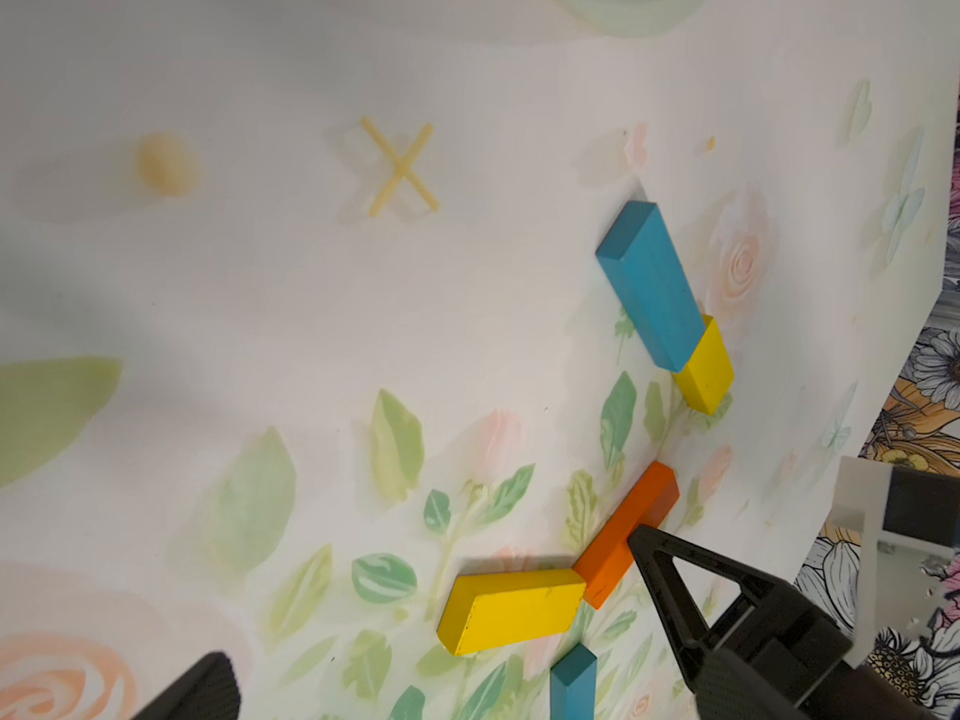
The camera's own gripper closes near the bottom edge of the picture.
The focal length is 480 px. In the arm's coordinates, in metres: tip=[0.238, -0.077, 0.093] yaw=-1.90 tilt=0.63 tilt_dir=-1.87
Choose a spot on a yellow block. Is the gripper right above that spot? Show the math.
Yellow block: at (500, 608)
Going straight down, the gripper lands at: (319, 473)
Gap right in the image ~ 0.069 m
Gap up in the image ~ -0.090 m
Image right, in the arm's axes = (cos(yaw), sin(yaw)) = (cos(-1.90), sin(-1.90)) = (-0.323, -0.946)
Image up, in the arm's axes = (-sin(yaw), cos(yaw)) = (0.946, -0.323)
Move = gap right * image right + gap up * image up = 0.069 * (-0.323, -0.946) + (-0.090) * (0.946, -0.323) = (-0.107, -0.036) m
Target = tip + move = (0.238, -0.077) + (-0.107, -0.036) = (0.131, -0.113) m
Length of the move = sqrt((-0.107)**2 + (-0.036)**2) = 0.113 m
Lined up (within 0.02 m)? 0.113 >= 0.02, so no
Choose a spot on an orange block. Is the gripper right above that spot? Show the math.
Orange block: at (606, 560)
Going straight down, the gripper lands at: (319, 473)
Gap right in the image ~ 0.148 m
Gap up in the image ~ -0.107 m
Image right, in the arm's axes = (cos(yaw), sin(yaw)) = (cos(-1.90), sin(-1.90)) = (-0.323, -0.946)
Image up, in the arm's axes = (-sin(yaw), cos(yaw)) = (0.946, -0.323)
Move = gap right * image right + gap up * image up = 0.148 * (-0.323, -0.946) + (-0.107) * (0.946, -0.323) = (-0.149, -0.105) m
Target = tip + move = (0.238, -0.077) + (-0.149, -0.105) = (0.089, -0.182) m
Length of the move = sqrt((-0.149)**2 + (-0.105)**2) = 0.182 m
Lined up (within 0.02 m)? 0.182 >= 0.02, so no
